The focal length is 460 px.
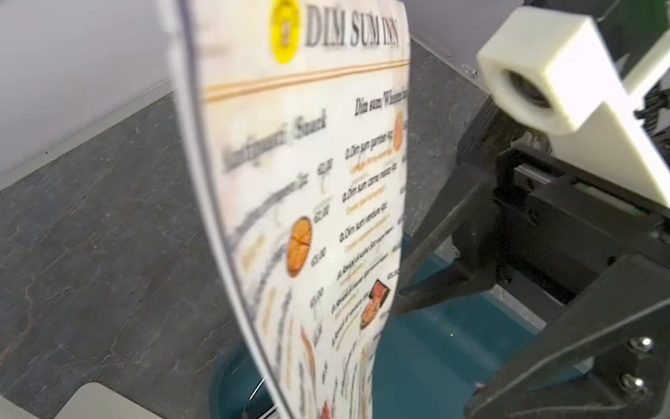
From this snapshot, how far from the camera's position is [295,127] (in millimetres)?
78

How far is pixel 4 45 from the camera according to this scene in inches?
19.85

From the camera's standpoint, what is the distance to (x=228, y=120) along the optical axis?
6.1cm

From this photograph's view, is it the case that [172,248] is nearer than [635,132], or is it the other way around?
[635,132]

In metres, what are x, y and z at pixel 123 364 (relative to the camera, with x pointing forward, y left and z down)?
(0.451, 0.214, 0.147)

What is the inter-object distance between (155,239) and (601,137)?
473mm

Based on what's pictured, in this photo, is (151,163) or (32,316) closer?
(32,316)

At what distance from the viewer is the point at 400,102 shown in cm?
13.1

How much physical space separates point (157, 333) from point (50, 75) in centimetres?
32.7

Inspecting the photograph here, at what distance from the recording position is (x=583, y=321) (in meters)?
0.16

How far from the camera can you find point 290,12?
0.07m

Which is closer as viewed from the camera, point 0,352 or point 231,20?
point 231,20

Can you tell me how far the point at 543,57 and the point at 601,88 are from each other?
0.078ft

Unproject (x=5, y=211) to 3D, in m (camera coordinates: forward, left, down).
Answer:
(0.534, 0.392, 0.003)

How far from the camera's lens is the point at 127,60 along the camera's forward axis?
2.042 feet

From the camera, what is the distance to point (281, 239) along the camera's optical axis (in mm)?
78

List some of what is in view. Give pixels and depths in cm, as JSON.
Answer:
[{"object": "held DIM SUM INN menu", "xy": [311, 154], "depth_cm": 8.6}]

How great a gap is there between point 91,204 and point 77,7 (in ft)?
0.70
